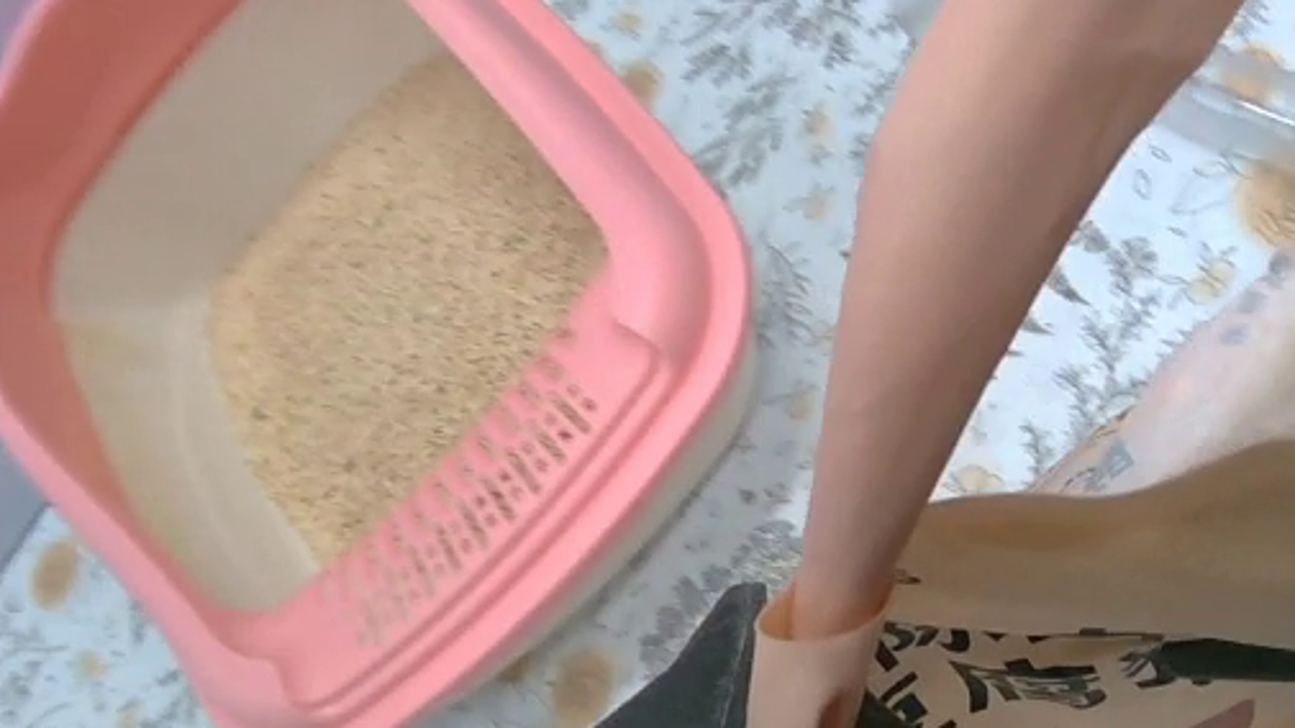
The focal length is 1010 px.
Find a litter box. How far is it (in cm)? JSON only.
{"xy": [185, 83], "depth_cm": 49.4}
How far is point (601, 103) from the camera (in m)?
0.36
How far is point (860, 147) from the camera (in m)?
0.43
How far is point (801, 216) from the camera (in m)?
0.43
